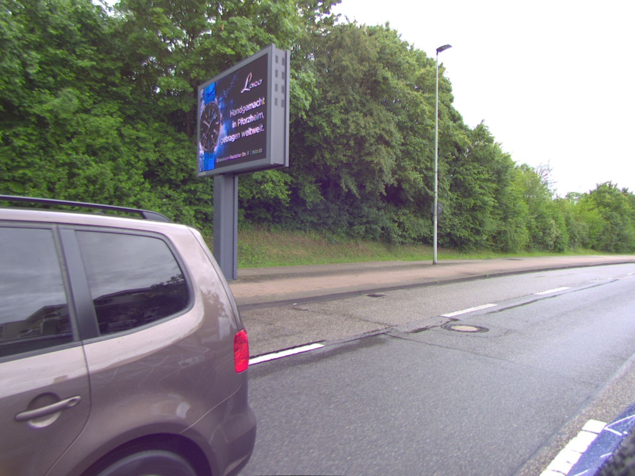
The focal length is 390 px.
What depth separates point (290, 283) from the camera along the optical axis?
11228mm

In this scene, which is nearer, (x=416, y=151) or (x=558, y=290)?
(x=558, y=290)

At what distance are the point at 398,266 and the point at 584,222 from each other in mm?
41924

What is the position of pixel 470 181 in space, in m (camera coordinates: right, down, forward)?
(11.27, -4.04, 29.56)

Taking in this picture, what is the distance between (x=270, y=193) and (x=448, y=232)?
51.9 feet

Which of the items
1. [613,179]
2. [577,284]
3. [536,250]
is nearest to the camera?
[577,284]

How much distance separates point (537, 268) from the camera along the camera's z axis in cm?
2013

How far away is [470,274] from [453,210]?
43.5ft

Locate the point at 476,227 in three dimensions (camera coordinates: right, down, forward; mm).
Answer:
(11632, -723, 29525)

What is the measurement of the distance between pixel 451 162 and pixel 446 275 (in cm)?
1720

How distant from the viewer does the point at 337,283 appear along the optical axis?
11.7m

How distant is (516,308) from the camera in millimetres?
8854

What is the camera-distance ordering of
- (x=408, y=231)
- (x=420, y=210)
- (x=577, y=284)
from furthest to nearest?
(x=420, y=210) > (x=408, y=231) > (x=577, y=284)

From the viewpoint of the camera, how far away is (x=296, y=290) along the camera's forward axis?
1010 cm

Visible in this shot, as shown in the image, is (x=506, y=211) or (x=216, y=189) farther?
(x=506, y=211)

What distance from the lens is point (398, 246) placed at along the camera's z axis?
24.6 metres

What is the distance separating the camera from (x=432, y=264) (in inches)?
737

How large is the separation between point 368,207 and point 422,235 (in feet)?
20.7

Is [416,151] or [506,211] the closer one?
[416,151]

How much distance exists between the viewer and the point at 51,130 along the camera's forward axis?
38.1 ft

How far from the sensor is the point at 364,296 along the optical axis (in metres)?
10.1

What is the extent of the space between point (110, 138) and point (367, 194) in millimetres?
14797

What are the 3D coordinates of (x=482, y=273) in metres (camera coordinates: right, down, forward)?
(6.61, 1.38, 16.14)
